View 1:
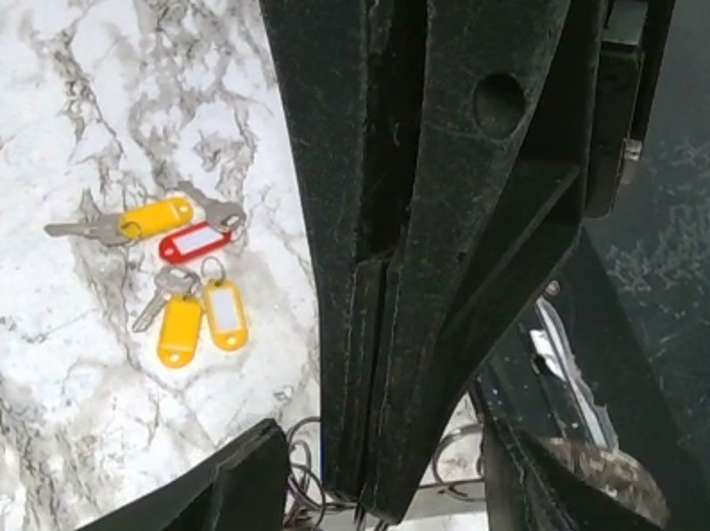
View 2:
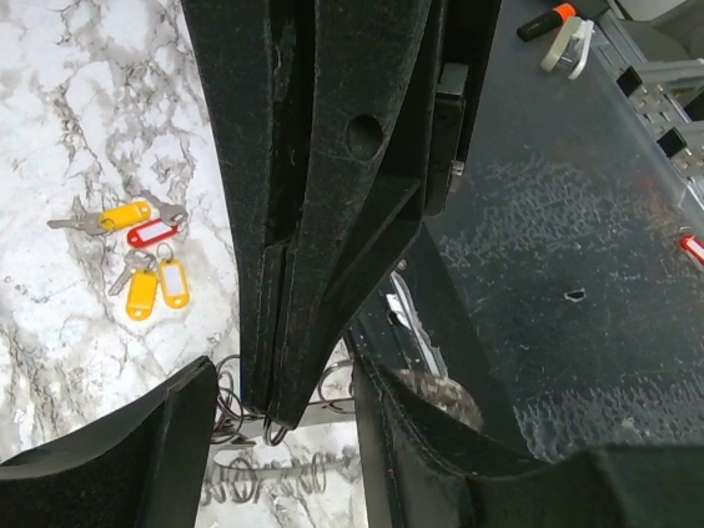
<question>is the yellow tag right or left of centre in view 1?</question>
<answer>left</answer>
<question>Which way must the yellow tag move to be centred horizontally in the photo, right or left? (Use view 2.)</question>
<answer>right</answer>
